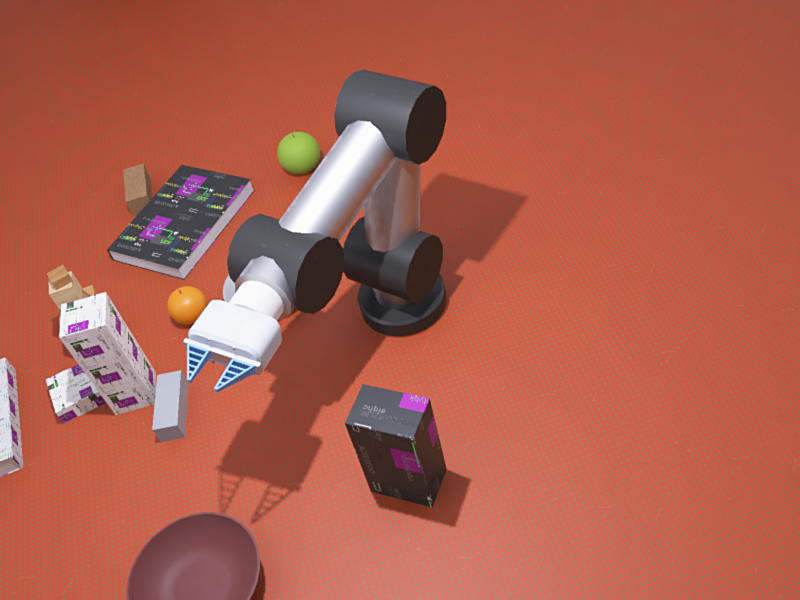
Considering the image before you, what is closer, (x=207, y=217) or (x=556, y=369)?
(x=556, y=369)

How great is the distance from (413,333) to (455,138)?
48.6 cm

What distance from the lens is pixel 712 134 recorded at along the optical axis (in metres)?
1.576

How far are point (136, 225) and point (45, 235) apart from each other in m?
0.211

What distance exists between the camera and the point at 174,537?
118.6cm

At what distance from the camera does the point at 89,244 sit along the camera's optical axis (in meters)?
1.658

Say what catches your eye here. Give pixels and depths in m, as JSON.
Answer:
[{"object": "box", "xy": [108, 353], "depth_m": 1.272}]

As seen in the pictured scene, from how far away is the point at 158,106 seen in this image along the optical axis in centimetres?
192.9

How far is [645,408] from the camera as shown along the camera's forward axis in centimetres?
122.7

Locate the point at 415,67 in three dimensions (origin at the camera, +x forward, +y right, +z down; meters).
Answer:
(1.866, 0.033, -0.496)

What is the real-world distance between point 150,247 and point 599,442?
86.7 cm

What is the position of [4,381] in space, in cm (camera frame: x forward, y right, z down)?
(141.4, -63.9, 13.2)

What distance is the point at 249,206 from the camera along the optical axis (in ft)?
5.429

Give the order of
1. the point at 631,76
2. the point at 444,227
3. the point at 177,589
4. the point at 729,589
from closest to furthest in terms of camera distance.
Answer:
the point at 729,589, the point at 177,589, the point at 444,227, the point at 631,76

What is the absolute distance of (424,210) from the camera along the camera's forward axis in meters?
1.568

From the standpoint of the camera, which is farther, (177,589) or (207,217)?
(207,217)

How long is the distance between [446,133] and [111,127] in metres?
0.749

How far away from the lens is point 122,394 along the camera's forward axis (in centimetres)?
134.3
